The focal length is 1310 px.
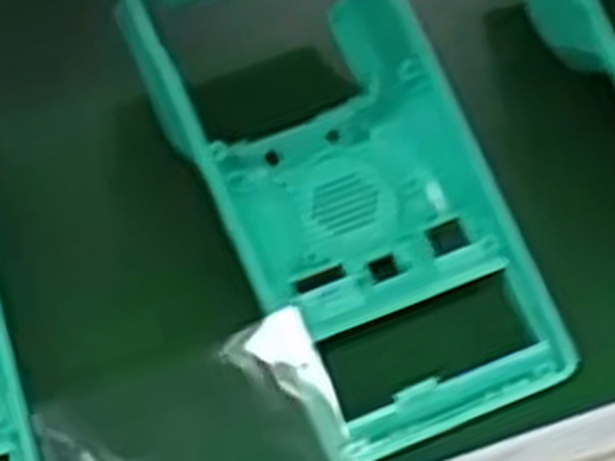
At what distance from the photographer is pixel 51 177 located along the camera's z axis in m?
0.47

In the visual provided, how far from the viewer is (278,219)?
0.41 metres

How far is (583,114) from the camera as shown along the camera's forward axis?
460 mm

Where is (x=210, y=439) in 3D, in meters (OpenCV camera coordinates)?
(-0.028, 0.060, 0.374)

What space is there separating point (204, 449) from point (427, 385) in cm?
6.8

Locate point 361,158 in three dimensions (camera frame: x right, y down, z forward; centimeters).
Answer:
(1.7, -2.3, 42.1)

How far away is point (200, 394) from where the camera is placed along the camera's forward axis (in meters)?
0.39

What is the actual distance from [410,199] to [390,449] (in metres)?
0.09

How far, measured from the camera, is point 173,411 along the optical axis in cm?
38.1

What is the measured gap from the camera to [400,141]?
424 mm

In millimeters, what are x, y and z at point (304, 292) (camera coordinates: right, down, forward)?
(-1, 19, 392)

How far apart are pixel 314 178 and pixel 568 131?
0.338 ft

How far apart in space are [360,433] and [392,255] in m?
0.06

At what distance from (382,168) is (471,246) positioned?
0.04m

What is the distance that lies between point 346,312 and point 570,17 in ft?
0.44

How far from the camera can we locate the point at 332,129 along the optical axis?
444mm

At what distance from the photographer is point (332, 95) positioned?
0.48m

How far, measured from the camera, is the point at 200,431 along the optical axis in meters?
0.38
